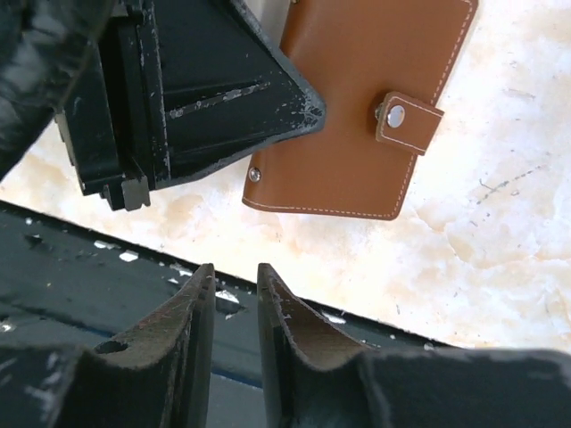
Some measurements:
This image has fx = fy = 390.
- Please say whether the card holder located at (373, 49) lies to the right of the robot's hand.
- Yes
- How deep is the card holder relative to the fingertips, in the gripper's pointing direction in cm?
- 7.0cm
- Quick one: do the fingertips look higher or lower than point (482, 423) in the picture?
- Higher
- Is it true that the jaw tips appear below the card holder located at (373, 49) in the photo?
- Yes
